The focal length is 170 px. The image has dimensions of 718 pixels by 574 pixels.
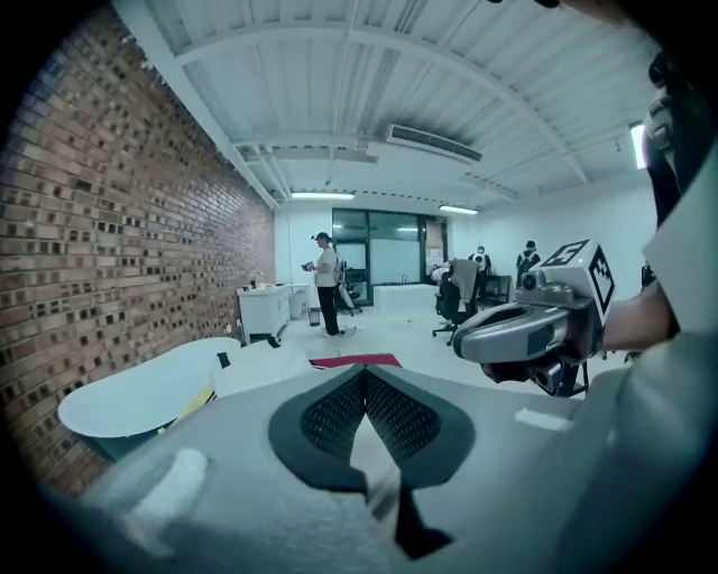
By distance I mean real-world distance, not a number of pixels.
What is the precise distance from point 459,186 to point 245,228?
13.874 feet

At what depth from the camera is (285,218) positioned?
3605 mm

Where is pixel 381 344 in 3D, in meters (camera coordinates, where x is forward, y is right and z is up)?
(2.231, 0.280, -0.879)

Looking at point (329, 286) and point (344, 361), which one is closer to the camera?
point (344, 361)

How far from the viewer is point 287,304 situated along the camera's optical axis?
9.631 ft

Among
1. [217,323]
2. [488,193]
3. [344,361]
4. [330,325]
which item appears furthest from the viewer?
[488,193]

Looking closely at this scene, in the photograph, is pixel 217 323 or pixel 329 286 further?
pixel 329 286

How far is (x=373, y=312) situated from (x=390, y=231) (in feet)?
7.41

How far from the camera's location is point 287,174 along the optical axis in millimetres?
2736

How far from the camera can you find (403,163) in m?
2.44

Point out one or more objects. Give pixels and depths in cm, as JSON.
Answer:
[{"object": "bag", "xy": [259, 367], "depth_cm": 37.2}]

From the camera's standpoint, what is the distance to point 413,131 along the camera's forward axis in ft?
4.94

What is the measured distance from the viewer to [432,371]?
153.7 centimetres

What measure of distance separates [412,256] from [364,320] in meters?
2.47

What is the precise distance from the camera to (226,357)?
0.39 meters

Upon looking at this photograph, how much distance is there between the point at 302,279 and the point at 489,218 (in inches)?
203.53

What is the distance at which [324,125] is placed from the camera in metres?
1.64

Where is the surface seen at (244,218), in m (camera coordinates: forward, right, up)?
(2.109, -1.723, 0.925)
